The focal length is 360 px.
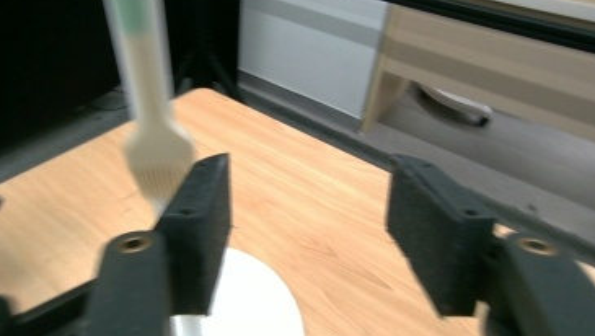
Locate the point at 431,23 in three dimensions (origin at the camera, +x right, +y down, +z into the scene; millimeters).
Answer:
(480, -520, 1282)

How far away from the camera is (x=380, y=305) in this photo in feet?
1.282

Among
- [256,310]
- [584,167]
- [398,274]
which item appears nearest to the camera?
[256,310]

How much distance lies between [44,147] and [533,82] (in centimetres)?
183.6

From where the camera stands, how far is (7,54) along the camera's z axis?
117.4 cm

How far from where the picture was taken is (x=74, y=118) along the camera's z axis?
154.8 centimetres

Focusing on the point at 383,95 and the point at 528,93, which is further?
the point at 383,95

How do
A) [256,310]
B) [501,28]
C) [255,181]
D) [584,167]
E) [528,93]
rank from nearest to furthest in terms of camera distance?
[256,310] < [255,181] < [501,28] < [528,93] < [584,167]

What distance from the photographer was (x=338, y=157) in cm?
57.8

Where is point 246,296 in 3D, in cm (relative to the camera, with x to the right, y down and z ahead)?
(-5.3, 13.3, 37.0)

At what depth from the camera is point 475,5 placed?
91.2cm

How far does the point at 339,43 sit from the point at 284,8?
303mm

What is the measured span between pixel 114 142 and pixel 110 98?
133.9 cm

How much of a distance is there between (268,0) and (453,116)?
1094 mm

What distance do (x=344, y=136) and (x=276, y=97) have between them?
44.0cm

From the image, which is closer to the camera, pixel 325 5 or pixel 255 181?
pixel 255 181

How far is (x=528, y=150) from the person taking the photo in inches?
66.06

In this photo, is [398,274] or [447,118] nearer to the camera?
[398,274]

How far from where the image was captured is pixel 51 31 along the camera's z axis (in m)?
1.260

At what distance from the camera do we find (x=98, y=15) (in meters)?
1.383

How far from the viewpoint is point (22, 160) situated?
1.315m

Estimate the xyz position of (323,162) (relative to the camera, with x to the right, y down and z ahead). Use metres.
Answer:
(0.041, -0.009, 0.564)

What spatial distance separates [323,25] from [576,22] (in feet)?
2.779
